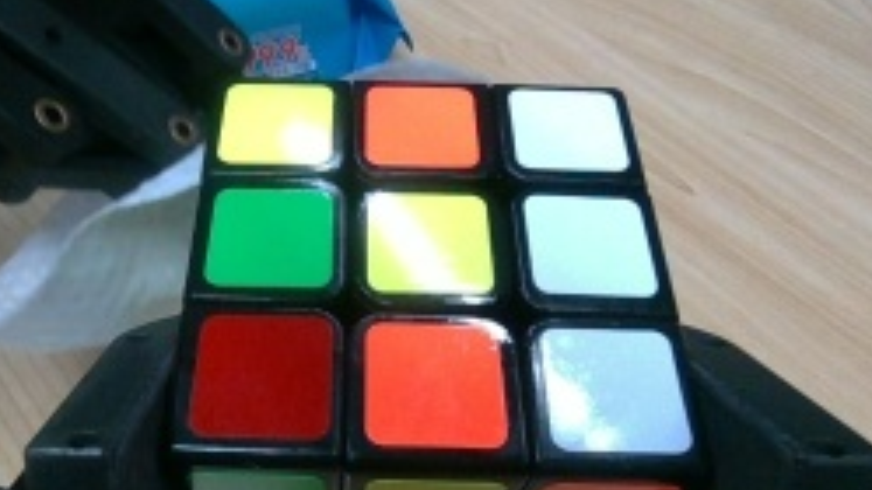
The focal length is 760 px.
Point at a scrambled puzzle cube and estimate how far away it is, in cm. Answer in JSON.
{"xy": [421, 288], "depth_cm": 7.7}
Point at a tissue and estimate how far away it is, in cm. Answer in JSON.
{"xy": [71, 278], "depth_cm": 12.5}
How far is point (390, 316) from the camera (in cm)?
7.6
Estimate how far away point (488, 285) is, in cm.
7.8
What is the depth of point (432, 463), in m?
0.07
